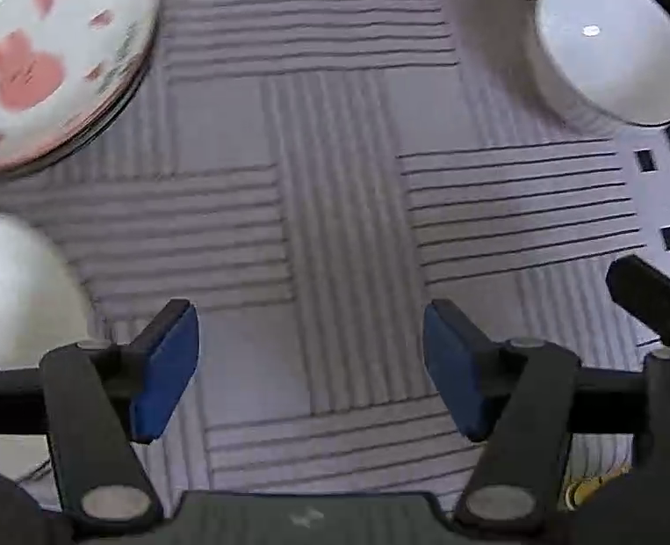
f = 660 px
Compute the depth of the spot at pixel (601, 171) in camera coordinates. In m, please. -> 0.406 metres
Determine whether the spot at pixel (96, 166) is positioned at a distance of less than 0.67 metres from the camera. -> yes
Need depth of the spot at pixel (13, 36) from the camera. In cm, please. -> 33.4 centimetres
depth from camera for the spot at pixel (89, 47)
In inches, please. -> 13.4 inches
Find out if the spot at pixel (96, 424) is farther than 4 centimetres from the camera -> yes
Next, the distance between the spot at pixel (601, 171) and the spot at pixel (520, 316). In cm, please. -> 12.0 centimetres
